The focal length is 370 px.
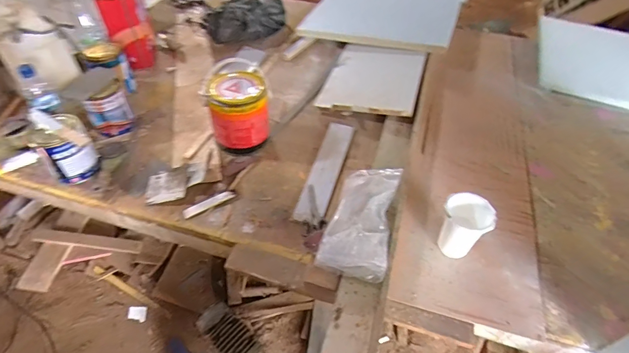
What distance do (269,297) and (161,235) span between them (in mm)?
659

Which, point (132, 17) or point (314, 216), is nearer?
point (314, 216)

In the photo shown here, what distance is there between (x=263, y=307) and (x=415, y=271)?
2.873 ft

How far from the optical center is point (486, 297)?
2.445 feet

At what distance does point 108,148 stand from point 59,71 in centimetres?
22.9

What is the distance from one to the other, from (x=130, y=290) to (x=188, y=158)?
85.8 cm

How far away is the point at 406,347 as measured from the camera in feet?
4.49

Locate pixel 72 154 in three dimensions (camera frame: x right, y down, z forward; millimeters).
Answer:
(-559, -50, 860)

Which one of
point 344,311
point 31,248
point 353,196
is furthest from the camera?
point 31,248

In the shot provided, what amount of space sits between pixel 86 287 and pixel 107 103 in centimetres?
95.7

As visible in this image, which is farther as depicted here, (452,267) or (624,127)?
(624,127)

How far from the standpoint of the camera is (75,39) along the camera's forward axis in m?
1.09

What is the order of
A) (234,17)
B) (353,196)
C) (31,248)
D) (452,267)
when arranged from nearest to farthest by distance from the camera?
(452,267) < (353,196) < (234,17) < (31,248)

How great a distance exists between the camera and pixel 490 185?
3.026 feet

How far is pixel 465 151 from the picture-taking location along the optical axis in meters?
0.98

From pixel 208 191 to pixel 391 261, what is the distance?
0.45 meters

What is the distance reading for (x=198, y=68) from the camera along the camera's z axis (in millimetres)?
1218

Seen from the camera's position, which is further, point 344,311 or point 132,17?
point 132,17

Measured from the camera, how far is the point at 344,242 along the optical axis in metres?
0.76

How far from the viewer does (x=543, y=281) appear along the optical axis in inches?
30.15

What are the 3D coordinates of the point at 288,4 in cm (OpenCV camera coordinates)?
(-9.3, -62.9, 135.9)

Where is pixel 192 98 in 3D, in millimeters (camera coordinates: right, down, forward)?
(-373, -238, 1139)

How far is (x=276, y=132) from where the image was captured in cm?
104.5
